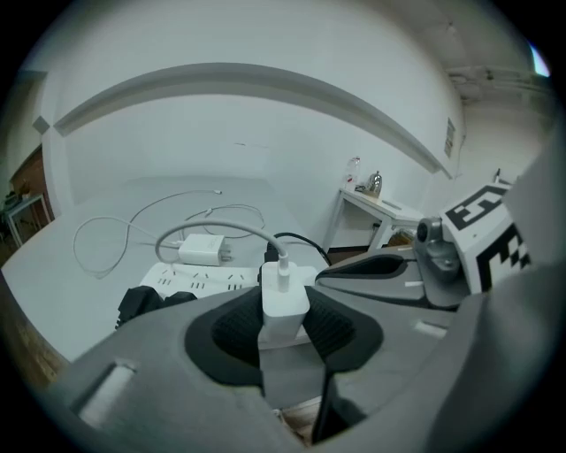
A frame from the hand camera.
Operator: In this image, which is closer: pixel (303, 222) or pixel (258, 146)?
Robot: Pixel (258, 146)
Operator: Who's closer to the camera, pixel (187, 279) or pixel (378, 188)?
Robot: Pixel (187, 279)
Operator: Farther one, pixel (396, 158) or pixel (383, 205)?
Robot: Pixel (396, 158)
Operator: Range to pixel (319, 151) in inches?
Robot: 37.4 in
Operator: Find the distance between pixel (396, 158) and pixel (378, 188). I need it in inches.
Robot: 21.0 in
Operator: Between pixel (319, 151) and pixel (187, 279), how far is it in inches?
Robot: 43.6 in
